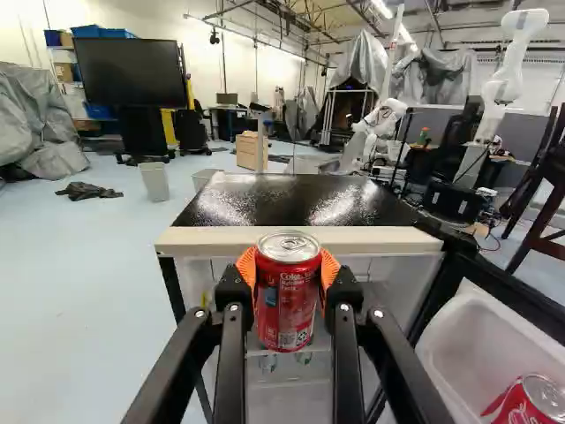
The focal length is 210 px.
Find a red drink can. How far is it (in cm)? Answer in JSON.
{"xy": [287, 258], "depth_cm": 17.8}
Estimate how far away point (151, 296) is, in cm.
119.6
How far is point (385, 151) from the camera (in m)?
2.576
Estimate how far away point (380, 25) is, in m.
6.164
